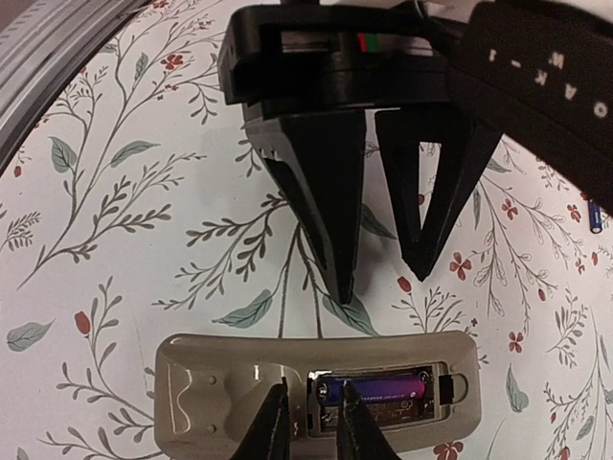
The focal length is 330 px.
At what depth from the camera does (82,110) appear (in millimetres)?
159

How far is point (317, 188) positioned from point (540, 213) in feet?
0.61

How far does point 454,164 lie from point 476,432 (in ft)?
0.41

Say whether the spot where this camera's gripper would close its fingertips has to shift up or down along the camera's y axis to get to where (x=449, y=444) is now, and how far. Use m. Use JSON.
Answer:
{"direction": "down", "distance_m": 0.048}

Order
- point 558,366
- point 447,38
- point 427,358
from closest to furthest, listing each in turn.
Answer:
point 447,38
point 427,358
point 558,366

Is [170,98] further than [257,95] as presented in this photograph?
Yes

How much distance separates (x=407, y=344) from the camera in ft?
0.39

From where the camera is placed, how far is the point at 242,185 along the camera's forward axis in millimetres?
156

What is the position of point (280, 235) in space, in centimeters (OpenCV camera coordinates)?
(-1.3, 0.3, 14.8)

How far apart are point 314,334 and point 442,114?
101 millimetres

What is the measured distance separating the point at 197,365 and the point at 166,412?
0.071 feet

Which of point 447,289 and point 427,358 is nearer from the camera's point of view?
point 427,358

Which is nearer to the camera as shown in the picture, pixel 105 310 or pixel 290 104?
pixel 290 104

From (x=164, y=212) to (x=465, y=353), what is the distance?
0.15 m

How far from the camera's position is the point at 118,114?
0.16 m

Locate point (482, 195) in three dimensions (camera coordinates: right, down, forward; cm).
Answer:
(10.7, -2.0, 18.1)

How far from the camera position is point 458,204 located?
0.11 metres

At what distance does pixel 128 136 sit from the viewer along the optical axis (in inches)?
6.17

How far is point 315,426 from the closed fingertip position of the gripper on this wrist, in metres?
0.02

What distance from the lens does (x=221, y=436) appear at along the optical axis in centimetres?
9.1

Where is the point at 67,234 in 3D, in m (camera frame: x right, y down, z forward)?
(-0.117, 0.003, 0.129)

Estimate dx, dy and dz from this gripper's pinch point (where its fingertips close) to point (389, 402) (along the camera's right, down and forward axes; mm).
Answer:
(29, 12, 13)

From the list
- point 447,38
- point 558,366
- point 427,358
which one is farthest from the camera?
point 558,366

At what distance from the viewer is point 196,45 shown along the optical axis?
0.20m

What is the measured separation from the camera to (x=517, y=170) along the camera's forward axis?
19.8cm

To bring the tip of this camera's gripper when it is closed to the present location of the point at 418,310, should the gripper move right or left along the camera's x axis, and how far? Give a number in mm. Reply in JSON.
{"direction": "right", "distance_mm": 50}
